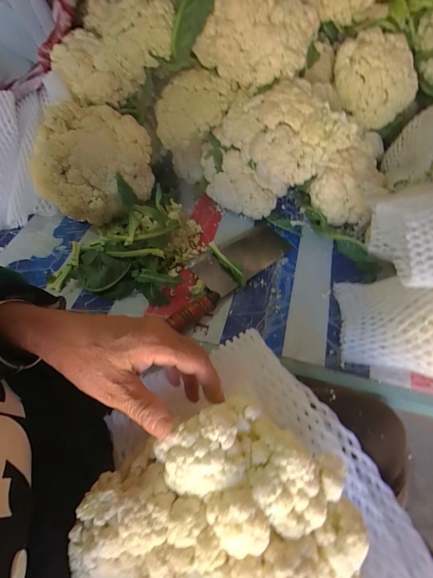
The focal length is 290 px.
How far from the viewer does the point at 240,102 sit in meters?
0.468

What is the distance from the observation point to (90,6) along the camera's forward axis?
0.512 meters

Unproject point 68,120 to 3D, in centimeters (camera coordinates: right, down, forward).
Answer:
(-23.9, -27.3, 47.1)

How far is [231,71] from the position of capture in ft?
1.565

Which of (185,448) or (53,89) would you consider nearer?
(185,448)

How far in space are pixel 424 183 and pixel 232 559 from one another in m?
0.580

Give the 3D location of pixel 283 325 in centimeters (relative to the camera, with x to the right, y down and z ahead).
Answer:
(10.2, 5.6, 44.6)

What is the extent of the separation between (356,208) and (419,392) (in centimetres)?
31.5

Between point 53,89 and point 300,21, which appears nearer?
point 300,21

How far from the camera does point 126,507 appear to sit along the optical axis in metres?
0.193

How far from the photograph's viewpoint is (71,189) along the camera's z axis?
47.7 cm

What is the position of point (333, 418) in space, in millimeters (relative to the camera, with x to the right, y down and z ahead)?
(116, 129, 290)

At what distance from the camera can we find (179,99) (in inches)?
19.20

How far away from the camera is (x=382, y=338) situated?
1.205 feet

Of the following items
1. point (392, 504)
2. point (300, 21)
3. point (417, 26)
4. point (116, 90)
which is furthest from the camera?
point (417, 26)

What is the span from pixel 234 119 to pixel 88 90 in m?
0.267

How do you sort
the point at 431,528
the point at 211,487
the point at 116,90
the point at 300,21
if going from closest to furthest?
the point at 211,487
the point at 300,21
the point at 116,90
the point at 431,528

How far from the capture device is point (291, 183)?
18.93 inches

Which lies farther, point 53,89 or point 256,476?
point 53,89

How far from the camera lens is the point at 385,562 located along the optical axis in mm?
235

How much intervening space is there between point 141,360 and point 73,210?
374mm

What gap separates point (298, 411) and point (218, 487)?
12.9 cm

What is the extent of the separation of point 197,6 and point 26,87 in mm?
366
